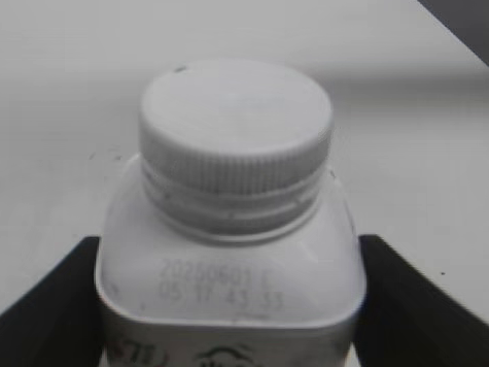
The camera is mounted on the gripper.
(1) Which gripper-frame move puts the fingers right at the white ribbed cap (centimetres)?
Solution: right: 0.0 cm; up: 4.2 cm; back: 1.2 cm
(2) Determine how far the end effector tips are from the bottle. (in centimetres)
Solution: approximately 2.5 cm
